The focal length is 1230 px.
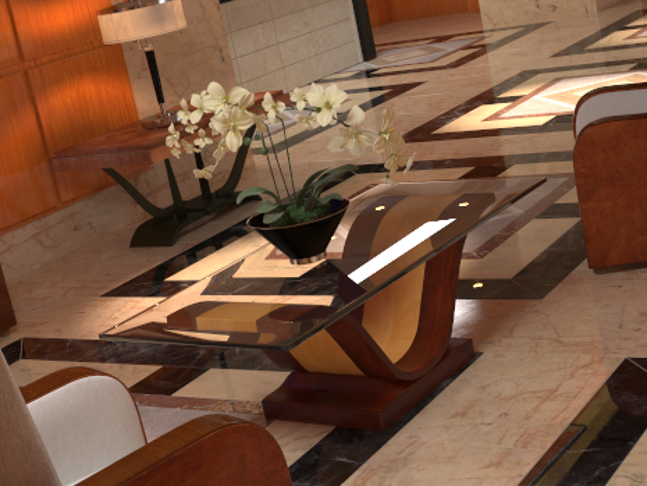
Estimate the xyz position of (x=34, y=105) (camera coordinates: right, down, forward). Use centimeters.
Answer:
(-158, -75, 671)

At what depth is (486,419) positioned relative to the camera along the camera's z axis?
369 centimetres

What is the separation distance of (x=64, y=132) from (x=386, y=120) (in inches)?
144

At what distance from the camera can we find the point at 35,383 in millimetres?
2985

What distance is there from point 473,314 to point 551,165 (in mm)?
2232

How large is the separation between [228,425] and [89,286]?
3.78 meters

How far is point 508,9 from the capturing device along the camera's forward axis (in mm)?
13099

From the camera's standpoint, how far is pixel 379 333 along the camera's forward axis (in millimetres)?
4218

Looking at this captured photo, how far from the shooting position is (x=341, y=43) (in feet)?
40.0

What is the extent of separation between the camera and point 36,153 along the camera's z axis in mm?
6695

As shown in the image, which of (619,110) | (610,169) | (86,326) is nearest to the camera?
(610,169)

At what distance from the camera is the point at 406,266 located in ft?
12.0

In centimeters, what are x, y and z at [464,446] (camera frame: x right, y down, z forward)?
(40, 58, 355)

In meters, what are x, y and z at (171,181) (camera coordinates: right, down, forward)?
(-0.81, -0.32, 6.54)

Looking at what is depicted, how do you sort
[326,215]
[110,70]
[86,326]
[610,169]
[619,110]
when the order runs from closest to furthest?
[326,215] < [610,169] < [619,110] < [86,326] < [110,70]

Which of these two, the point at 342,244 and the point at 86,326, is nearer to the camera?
the point at 342,244

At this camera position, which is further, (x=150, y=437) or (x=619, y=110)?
(x=619, y=110)

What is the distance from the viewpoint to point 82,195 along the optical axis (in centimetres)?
700

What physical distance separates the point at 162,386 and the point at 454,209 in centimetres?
127

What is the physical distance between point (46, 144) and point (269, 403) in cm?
324

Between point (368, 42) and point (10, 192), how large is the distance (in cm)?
654

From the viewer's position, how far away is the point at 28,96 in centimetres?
668

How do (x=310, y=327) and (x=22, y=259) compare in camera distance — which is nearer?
(x=310, y=327)
